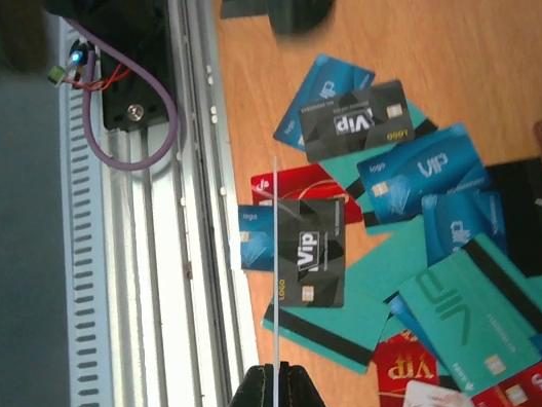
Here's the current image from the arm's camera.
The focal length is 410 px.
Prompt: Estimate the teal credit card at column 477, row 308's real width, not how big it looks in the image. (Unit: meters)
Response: 0.076

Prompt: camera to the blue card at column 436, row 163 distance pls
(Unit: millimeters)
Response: 302

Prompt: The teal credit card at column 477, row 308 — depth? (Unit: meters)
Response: 0.272

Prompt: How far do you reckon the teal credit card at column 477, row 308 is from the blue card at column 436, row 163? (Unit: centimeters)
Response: 10.9

